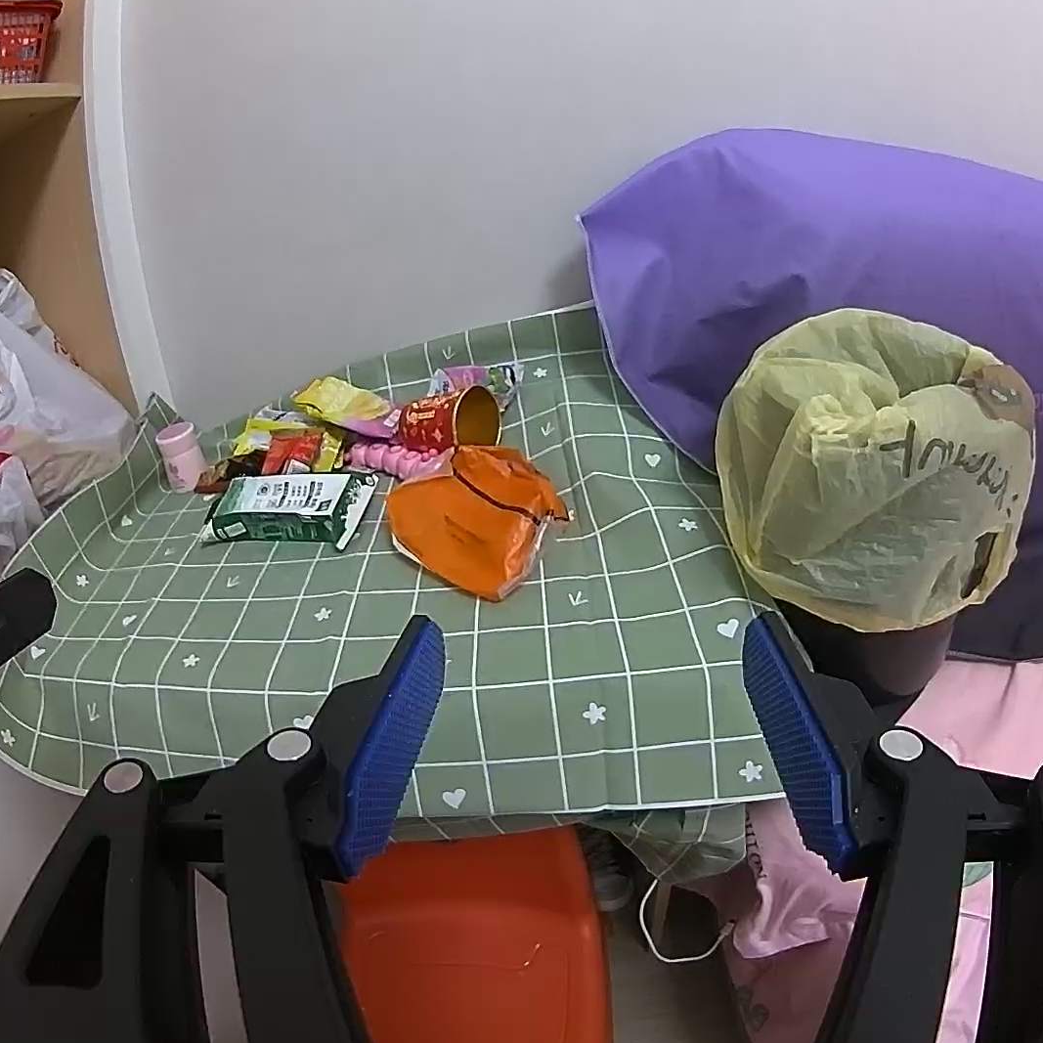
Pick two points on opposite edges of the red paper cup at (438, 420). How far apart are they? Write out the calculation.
Real size ≈ 9.7 cm
Edge pixels: (398, 425), (498, 414)
Apparent size = √((498 - 398)² + (425 - 414)²) = 101 px
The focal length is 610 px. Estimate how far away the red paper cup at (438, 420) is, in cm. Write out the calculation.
Distance from the camera = focal length × real size / apparent size = 610 × 9.7 / 101 = 58.6 cm
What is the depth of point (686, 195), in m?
0.55
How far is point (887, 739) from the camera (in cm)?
7.3
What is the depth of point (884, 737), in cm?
7.3
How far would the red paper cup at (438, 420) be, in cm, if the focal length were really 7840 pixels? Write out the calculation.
Distance from the camera = focal length × real size / apparent size = 7840 × 9.7 / 101 = 753.0 cm
